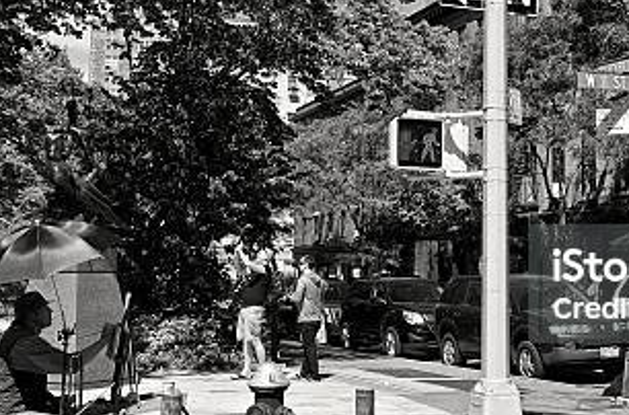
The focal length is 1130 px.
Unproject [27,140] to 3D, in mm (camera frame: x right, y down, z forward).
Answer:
(-6374, -1510, 25921)

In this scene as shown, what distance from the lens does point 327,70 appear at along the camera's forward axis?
910 inches

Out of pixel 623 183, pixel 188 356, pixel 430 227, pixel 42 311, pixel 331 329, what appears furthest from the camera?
pixel 430 227

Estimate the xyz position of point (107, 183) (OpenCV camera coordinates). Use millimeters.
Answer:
(-3826, -453, 21526)

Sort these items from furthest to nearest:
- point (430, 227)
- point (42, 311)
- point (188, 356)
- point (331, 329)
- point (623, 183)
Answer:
point (430, 227) > point (623, 183) > point (331, 329) > point (188, 356) > point (42, 311)

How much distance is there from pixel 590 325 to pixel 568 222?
19.2 meters

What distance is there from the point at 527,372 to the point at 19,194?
31.3 meters

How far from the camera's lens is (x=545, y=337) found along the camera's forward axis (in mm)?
19797

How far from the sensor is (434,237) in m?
46.7

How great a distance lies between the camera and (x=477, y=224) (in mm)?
43901

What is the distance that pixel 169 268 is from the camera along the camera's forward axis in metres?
21.2

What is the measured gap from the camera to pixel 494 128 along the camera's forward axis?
1070cm

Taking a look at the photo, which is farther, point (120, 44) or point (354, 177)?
point (354, 177)

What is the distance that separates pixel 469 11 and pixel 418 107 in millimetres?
11971

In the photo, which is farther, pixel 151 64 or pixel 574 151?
pixel 574 151

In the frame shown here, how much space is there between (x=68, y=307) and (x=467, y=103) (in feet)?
62.5

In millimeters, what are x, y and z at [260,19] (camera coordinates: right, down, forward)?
(-1009, -3493, 21043)

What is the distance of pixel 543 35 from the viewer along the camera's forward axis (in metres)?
31.8

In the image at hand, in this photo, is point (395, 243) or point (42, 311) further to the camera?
point (395, 243)

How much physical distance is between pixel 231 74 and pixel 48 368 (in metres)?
13.4

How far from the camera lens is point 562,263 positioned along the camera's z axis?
34.9 meters

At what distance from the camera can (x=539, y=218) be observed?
4278 cm

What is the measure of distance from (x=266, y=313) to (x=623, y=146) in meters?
14.9
